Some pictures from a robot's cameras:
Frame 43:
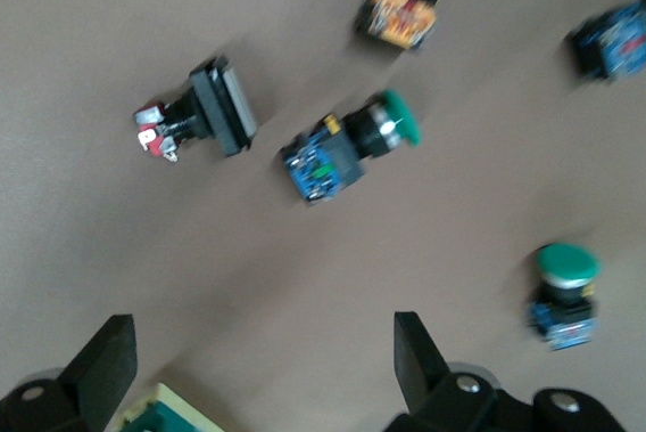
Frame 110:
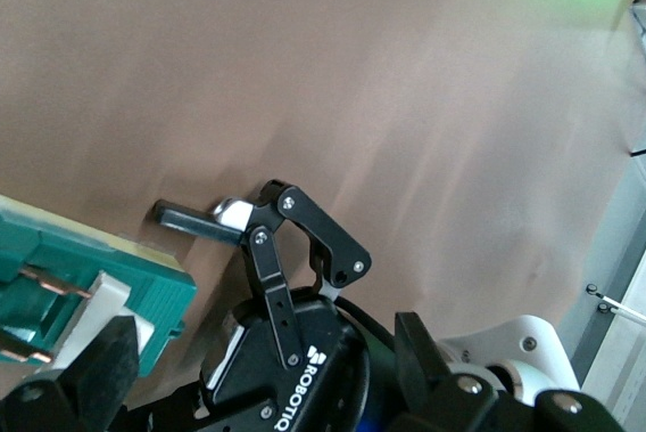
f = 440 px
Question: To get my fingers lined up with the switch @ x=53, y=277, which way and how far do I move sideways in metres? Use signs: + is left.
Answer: +0.067

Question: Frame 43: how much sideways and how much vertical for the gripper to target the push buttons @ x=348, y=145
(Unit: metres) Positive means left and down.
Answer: -0.042, -0.058

